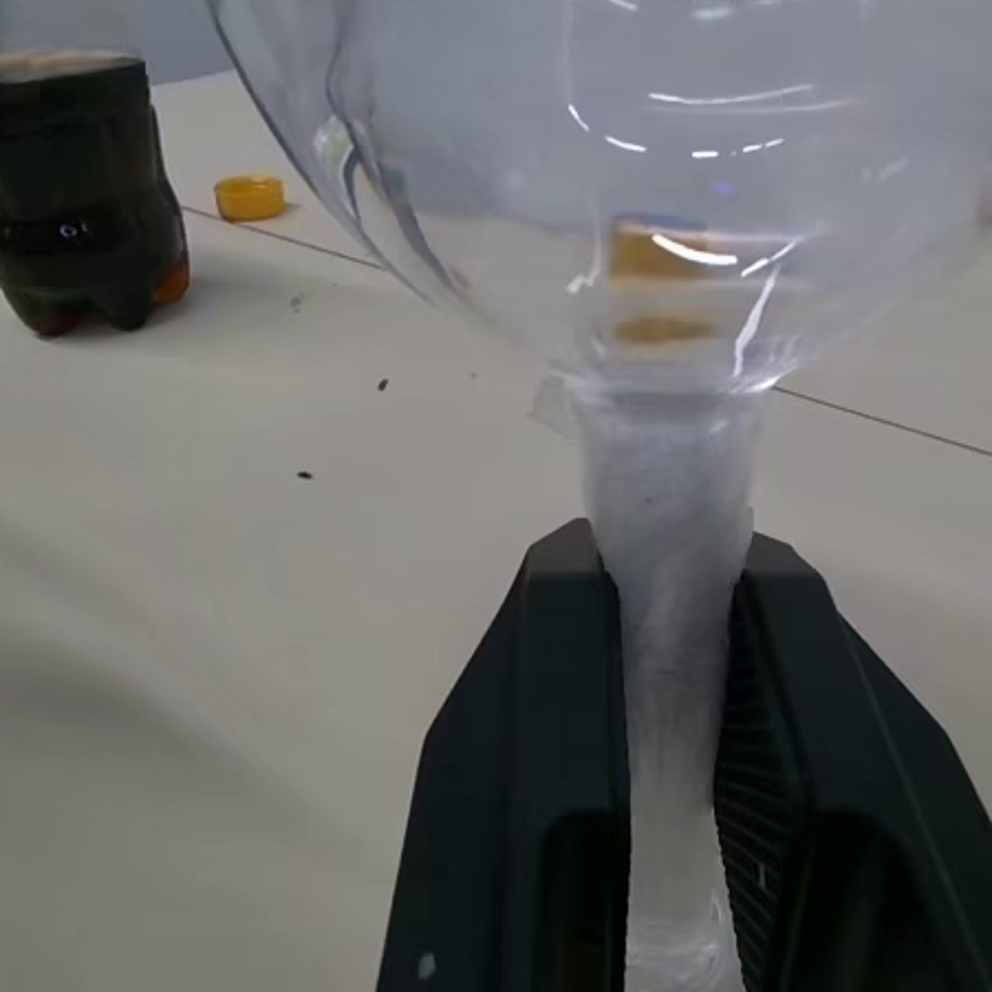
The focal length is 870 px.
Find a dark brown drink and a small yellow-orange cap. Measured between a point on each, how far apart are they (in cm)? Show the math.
Dark brown drink: at (67, 188), depth ~ 27.1 cm
Small yellow-orange cap: at (254, 195), depth ~ 38.7 cm
Offset across the image ~ 3.8 cm
Depth offset = 38.7 - 27.1 = 11.6 cm
Total distance = sqrt(offset across the image**2 + depth offset**2) = sqrt(3.8**2 + 11.6**2) = 12.2 cm
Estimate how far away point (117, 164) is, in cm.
28.0
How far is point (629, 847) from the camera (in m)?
0.06
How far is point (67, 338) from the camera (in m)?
0.30
